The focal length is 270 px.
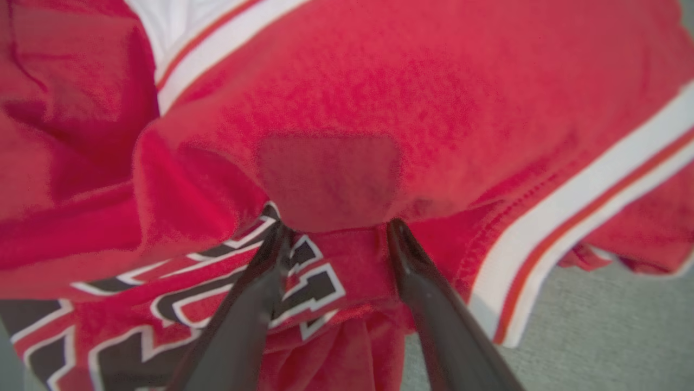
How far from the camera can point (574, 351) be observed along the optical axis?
129mm

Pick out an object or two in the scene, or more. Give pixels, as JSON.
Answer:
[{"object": "garment", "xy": [434, 81]}]

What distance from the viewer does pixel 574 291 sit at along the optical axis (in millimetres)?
129

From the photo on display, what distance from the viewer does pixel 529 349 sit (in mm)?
129

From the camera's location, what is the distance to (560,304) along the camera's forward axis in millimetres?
129

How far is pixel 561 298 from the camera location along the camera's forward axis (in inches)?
5.06

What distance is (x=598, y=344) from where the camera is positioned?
0.423 ft

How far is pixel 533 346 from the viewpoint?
129 mm
